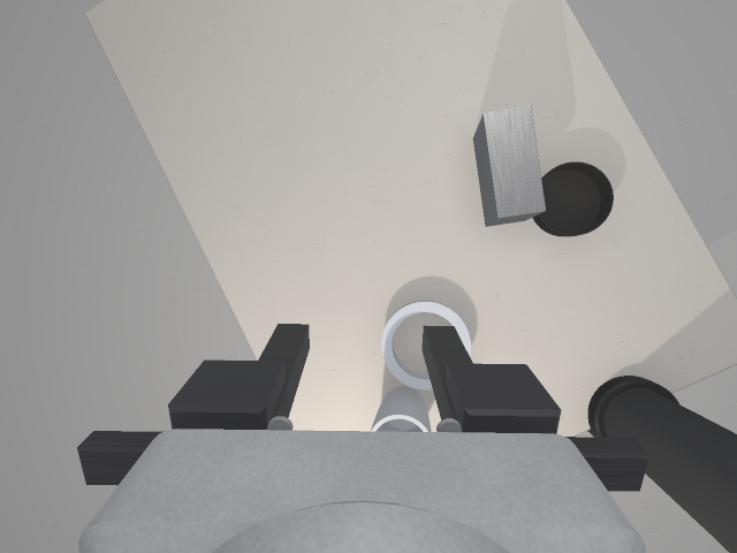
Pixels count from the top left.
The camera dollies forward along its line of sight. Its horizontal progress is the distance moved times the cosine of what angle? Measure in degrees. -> Approximately 83 degrees.
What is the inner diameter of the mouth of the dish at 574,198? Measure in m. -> Approximately 0.08 m.
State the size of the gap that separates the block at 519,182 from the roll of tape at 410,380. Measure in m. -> Approximately 0.10 m.
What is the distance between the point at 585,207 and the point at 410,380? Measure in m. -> Approximately 0.28 m.
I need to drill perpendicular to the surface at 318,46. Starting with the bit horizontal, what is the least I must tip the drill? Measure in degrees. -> Approximately 90 degrees.
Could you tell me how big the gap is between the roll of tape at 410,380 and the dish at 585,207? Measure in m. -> Approximately 0.14 m.
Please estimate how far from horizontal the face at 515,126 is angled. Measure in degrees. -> Approximately 0 degrees.
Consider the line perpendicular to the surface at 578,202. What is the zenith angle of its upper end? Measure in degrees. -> Approximately 0 degrees.
